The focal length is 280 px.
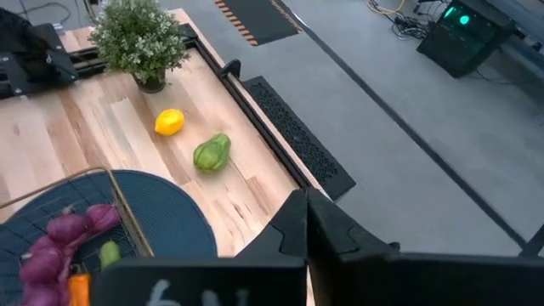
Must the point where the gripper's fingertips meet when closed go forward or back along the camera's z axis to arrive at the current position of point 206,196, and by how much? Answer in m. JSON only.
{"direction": "forward", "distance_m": 0.470}

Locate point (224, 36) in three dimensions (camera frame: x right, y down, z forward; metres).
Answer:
(-0.406, -0.940, 2.202)

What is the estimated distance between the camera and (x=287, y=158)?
2.132ft

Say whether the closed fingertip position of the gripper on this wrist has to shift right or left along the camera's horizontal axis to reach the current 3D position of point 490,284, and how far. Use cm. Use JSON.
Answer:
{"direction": "right", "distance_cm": 1.8}

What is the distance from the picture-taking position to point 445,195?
1757 mm

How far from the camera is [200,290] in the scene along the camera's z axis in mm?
37

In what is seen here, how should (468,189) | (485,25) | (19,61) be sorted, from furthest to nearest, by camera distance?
(485,25) → (468,189) → (19,61)

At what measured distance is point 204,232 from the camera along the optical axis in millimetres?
540

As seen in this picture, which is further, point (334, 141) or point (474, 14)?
point (474, 14)

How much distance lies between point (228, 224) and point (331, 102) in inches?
64.41

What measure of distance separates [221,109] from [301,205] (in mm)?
647

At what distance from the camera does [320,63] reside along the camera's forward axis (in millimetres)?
2230

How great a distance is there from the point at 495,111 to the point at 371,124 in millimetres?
1226

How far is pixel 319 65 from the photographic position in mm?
2213

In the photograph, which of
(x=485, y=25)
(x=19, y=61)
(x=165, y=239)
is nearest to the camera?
(x=165, y=239)

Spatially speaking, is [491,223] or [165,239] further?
[491,223]

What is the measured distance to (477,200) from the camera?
1787 mm

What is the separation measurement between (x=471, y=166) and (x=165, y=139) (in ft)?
6.860

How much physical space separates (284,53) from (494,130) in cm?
177.7

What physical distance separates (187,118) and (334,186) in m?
0.557

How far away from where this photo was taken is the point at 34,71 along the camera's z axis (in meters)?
0.603

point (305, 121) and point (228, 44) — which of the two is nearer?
point (305, 121)

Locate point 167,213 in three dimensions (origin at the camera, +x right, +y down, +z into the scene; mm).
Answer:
(-215, 117, 545)

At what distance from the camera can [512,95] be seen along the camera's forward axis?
2.463 metres

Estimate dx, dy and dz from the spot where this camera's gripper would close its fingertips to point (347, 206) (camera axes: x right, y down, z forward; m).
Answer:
(0.403, 0.279, 1.487)

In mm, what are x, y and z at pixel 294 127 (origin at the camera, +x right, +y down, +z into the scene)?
(73, -107, 1078)

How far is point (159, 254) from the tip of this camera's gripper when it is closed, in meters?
0.483
